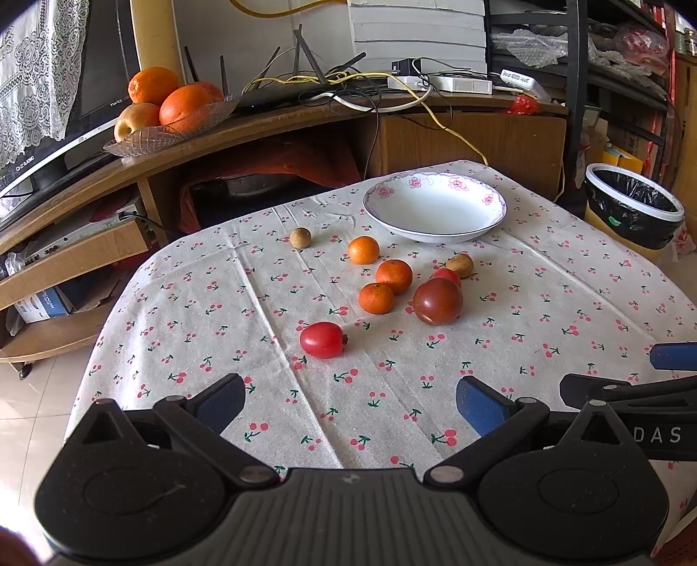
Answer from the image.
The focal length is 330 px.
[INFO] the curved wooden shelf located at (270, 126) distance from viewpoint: 15.9 in
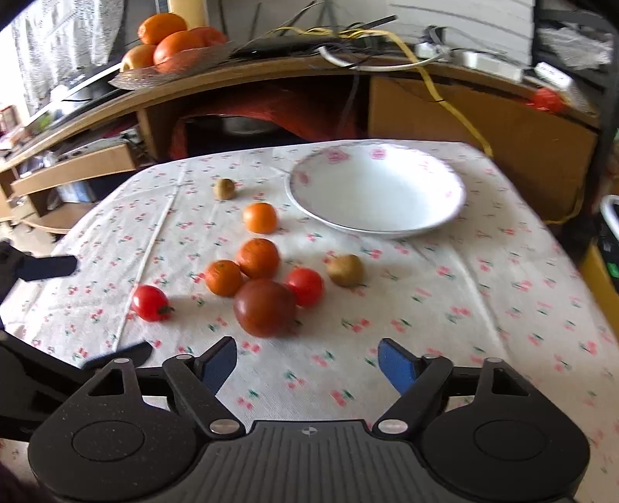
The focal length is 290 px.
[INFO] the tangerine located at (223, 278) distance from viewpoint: 8.1 in
